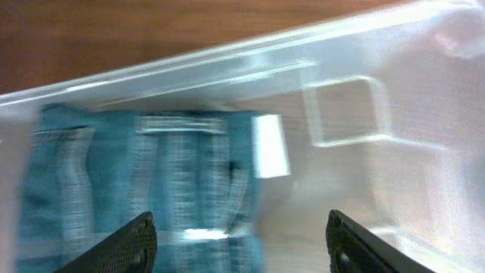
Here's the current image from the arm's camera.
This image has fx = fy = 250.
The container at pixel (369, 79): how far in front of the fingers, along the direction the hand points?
~20.4 cm.
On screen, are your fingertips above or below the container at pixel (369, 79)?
Below.
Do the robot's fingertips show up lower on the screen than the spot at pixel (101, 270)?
No.
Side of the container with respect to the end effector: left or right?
Right.
